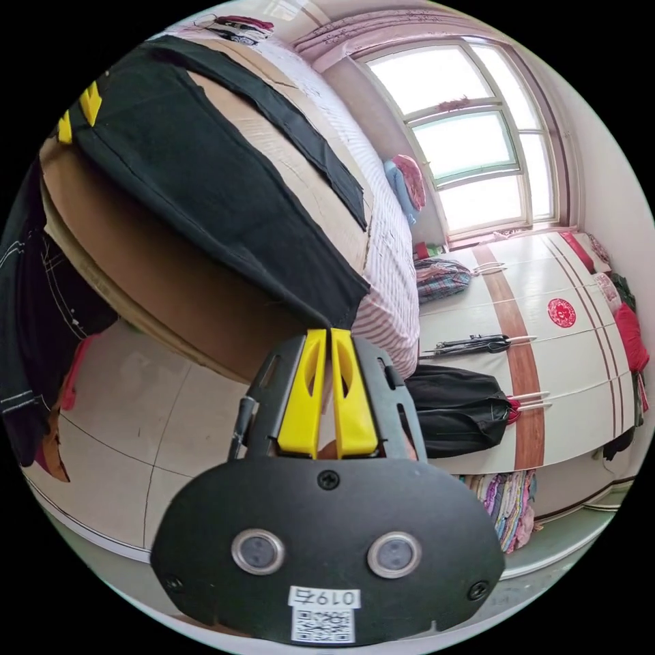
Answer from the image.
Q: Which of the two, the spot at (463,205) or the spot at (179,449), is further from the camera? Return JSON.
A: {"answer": "spot at (463,205)"}
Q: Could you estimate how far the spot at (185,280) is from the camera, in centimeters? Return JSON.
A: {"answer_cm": 20}
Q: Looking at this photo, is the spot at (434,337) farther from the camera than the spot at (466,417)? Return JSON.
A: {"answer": true}
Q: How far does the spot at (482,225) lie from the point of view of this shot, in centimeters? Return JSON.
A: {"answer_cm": 288}
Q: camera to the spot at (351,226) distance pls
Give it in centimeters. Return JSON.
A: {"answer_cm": 66}
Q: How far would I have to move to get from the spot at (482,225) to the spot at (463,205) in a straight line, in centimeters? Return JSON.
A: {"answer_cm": 65}
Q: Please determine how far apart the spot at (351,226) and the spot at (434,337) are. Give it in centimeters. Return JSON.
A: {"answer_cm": 233}
